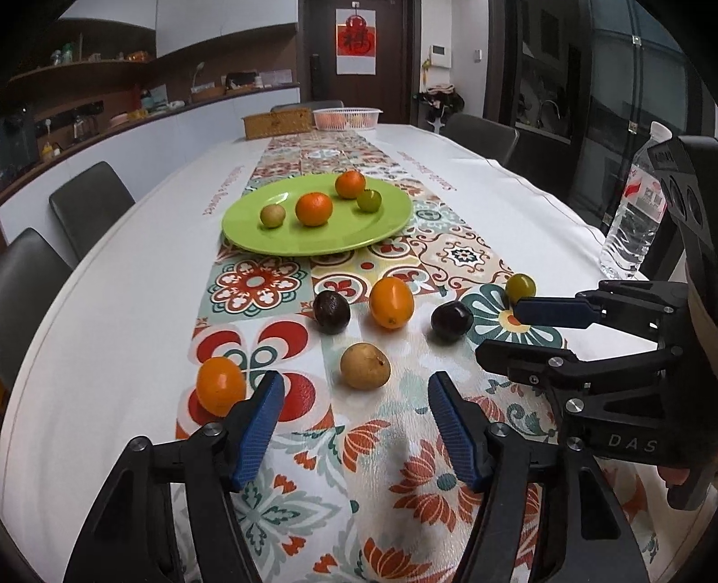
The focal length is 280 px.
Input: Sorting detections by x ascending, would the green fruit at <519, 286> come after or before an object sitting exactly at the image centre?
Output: After.
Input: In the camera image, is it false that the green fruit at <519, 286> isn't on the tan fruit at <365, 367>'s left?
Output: No.
